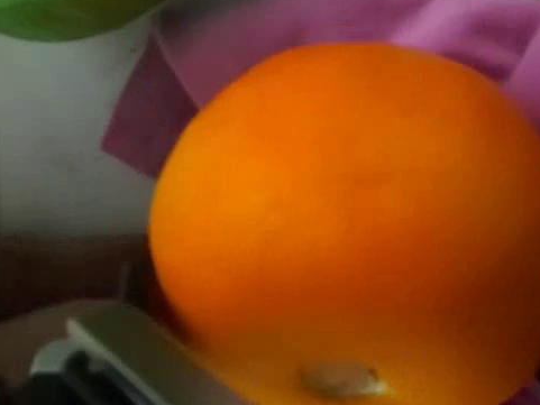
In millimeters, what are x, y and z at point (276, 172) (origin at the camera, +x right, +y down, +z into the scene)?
(1, -5, 126)

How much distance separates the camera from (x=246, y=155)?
0.13 metres

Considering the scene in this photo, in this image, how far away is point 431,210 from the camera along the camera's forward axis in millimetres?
123

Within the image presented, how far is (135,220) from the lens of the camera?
0.776ft

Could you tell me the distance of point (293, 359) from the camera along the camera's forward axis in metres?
0.13

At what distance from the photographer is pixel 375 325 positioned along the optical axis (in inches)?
4.96

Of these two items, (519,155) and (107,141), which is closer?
(519,155)

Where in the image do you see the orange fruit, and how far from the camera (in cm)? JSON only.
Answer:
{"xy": [363, 214], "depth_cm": 12.2}

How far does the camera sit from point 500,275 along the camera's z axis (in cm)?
12.6

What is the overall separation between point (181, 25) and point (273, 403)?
106 mm

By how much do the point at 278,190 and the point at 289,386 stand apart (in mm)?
34

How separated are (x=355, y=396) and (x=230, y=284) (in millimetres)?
29

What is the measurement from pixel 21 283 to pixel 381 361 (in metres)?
0.12

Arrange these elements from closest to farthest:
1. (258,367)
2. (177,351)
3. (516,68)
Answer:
1. (177,351)
2. (258,367)
3. (516,68)

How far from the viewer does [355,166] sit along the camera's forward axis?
124 millimetres

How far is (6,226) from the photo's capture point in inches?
9.61

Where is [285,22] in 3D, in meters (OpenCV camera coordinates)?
(0.003, -0.042, 0.191)

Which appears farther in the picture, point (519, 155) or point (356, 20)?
point (356, 20)
